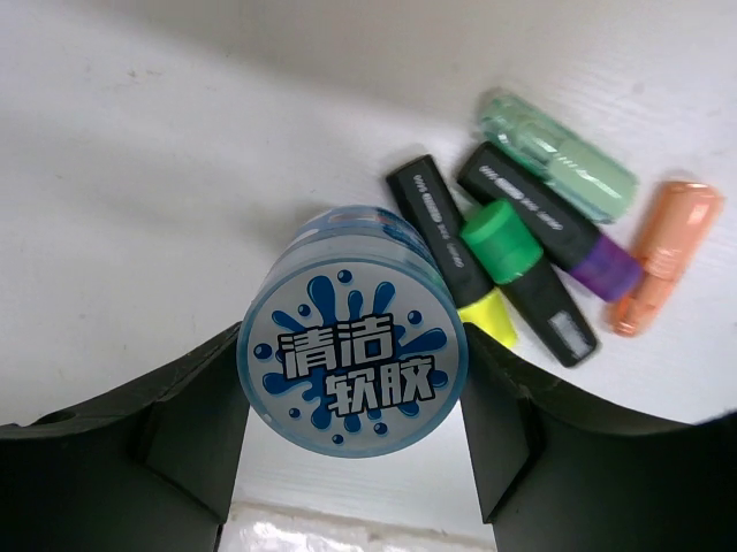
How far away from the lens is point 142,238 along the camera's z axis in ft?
0.680

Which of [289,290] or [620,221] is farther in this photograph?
[620,221]

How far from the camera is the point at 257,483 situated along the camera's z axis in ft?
0.834

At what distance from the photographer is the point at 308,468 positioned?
255 mm

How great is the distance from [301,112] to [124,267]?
0.109m

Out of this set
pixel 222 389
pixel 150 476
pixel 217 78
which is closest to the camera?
pixel 150 476

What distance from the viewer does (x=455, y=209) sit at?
208 millimetres

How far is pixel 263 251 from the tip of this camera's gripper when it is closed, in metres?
0.086

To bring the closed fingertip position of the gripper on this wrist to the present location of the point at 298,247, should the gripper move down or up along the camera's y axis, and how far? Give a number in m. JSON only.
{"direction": "up", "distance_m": 0.026}

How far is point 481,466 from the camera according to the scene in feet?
0.368

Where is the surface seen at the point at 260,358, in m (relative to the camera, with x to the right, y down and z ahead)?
(-0.030, 0.020, 0.121)

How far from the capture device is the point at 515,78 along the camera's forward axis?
0.204 m

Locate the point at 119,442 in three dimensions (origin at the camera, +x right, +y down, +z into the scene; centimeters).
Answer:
(-3.8, 2.4, 6.8)

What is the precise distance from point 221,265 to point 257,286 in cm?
2.0

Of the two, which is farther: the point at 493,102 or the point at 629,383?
the point at 629,383

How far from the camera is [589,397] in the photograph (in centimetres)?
8.4

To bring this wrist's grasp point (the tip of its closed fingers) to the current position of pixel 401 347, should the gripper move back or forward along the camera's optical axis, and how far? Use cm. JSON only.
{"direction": "back", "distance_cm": 2.9}

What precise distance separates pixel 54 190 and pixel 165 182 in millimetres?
48

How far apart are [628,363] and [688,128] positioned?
0.129 metres

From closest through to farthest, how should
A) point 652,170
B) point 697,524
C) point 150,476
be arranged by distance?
1. point 697,524
2. point 150,476
3. point 652,170

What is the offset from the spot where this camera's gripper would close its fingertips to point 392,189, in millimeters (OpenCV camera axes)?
(15, -59, 57)

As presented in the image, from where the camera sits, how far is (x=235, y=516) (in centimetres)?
25.6

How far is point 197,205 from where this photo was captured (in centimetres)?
20.5

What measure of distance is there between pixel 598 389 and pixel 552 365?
0.118 ft

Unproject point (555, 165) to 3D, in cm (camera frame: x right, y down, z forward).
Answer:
(8.4, -5.4, 20.5)

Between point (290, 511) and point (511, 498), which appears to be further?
point (290, 511)

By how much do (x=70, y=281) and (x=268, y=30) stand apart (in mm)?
146
